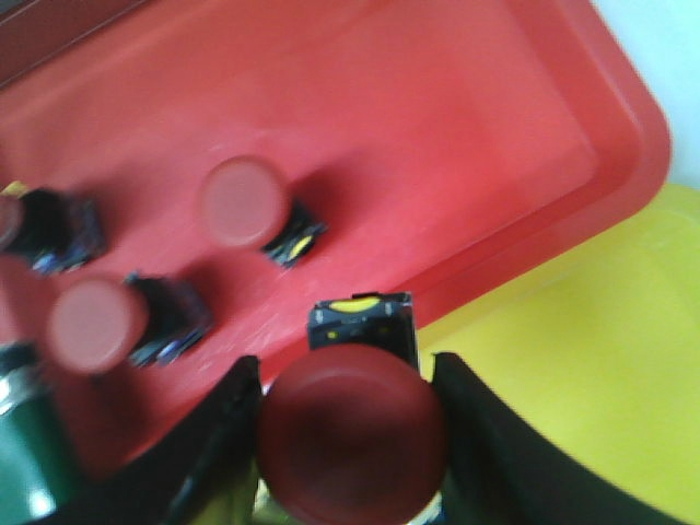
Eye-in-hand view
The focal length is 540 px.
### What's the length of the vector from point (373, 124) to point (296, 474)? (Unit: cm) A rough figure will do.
Roughly 23 cm

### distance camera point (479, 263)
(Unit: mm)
Roughly 251 mm

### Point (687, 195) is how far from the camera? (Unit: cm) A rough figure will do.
Roughly 25 cm

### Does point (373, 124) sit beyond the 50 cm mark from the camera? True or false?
False

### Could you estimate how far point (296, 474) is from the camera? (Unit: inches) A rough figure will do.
Roughly 4 in

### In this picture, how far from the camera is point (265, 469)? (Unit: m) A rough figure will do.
Roughly 0.09 m

